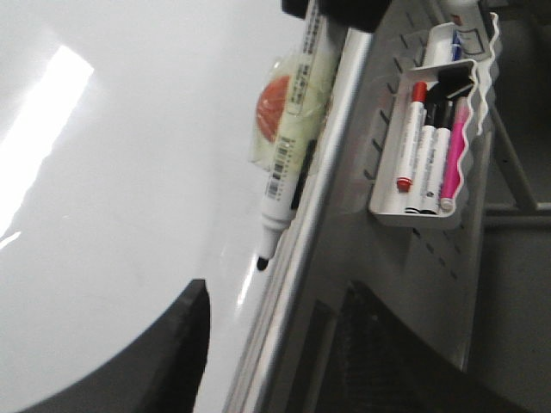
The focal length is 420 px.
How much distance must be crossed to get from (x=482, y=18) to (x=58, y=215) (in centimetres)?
49.7

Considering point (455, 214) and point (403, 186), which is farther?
point (403, 186)

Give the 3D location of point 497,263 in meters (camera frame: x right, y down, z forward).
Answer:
(0.561, 0.189, 1.087)

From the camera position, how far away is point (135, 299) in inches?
9.76

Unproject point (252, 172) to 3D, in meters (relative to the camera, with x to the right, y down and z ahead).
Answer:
(-0.016, -0.012, 0.290)

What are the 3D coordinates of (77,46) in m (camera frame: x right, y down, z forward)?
(-0.139, -0.100, 0.302)

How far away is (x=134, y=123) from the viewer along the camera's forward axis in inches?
11.33

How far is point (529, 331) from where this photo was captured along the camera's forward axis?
0.968 meters

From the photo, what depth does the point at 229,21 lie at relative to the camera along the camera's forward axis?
1.097 feet

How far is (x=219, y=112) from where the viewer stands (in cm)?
30.3

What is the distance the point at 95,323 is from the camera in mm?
240

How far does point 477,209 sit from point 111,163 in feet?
1.992

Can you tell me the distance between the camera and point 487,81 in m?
0.486

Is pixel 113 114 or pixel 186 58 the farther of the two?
pixel 186 58

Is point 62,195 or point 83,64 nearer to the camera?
point 62,195

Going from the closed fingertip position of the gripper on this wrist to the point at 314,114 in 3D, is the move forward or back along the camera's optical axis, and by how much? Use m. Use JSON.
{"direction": "forward", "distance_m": 0.032}

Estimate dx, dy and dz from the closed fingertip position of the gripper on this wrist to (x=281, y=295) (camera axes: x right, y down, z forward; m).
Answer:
(0.004, 0.033, 0.146)

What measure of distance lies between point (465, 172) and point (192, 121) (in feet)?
0.906

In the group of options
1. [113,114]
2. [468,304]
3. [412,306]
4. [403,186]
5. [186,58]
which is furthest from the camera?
[468,304]

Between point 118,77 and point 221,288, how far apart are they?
163 mm

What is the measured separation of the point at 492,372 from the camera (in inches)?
37.94

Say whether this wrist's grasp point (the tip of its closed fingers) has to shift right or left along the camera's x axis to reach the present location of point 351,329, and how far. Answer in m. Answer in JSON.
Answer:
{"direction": "right", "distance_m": 0.018}

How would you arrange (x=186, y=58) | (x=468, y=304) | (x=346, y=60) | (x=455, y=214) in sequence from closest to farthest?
(x=186, y=58)
(x=346, y=60)
(x=455, y=214)
(x=468, y=304)

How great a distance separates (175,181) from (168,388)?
21.7 cm

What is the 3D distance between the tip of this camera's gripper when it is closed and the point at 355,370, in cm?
2.9

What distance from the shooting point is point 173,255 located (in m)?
0.260

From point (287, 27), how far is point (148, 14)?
0.107m
